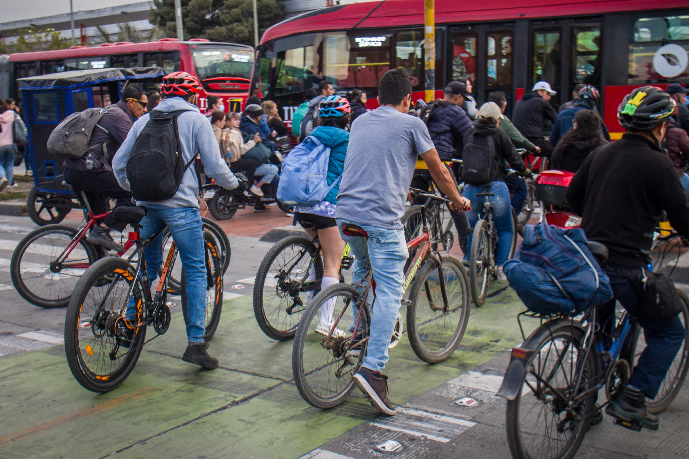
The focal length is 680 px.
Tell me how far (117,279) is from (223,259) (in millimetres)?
1622

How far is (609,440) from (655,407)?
1.32 ft

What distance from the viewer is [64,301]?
21.2 feet

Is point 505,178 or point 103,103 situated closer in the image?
point 505,178

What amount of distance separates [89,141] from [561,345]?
4634mm

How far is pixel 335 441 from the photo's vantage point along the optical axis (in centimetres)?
358

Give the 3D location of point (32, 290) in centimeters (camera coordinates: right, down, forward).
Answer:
(-287, 56, 629)

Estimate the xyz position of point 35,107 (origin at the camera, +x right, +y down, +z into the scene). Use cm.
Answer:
(-488, -192, 1069)

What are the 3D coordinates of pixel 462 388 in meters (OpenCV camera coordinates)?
(0.73, 0.98, 4.27)

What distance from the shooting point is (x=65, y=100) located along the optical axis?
10.6m

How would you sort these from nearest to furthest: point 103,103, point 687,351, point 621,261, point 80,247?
point 621,261 < point 687,351 < point 80,247 < point 103,103

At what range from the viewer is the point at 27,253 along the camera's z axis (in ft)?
19.8

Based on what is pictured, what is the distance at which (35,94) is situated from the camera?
10.8 meters

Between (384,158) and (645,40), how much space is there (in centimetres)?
1043

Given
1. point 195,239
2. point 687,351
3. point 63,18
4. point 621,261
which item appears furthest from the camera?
point 63,18

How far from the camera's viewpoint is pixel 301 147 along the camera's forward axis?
471 cm

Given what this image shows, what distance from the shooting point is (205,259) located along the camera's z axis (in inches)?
188

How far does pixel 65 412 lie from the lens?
404cm

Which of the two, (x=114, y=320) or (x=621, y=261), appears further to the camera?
(x=114, y=320)

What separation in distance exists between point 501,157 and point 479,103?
7482 mm

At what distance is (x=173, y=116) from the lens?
4453mm

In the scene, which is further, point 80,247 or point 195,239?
point 80,247

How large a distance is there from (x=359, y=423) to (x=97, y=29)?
57.7m
